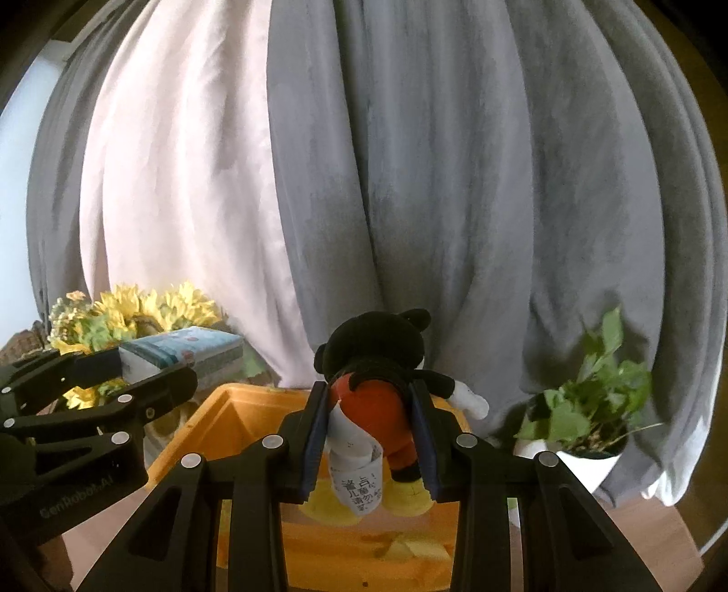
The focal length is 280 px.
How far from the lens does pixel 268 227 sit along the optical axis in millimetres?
388

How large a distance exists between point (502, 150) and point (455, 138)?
9.3 cm

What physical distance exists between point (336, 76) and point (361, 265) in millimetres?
228

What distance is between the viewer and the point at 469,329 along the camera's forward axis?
0.983 ft

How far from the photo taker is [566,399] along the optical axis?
24.2cm

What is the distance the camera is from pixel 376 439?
0.096 metres

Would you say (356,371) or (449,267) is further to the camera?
(449,267)

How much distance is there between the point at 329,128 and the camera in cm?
25.5

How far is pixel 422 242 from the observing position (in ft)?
1.033

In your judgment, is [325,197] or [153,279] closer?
[325,197]

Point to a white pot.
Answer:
(590, 471)

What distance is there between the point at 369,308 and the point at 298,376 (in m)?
0.170

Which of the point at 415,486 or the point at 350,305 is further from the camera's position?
the point at 350,305

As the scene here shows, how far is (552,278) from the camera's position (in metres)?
0.319

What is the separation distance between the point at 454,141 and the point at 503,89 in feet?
0.338

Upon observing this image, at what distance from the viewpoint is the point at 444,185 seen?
1.034ft

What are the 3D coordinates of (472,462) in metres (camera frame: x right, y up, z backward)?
(0.028, -0.040, -0.064)

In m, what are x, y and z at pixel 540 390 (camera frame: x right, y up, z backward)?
(0.278, -0.124, -0.379)
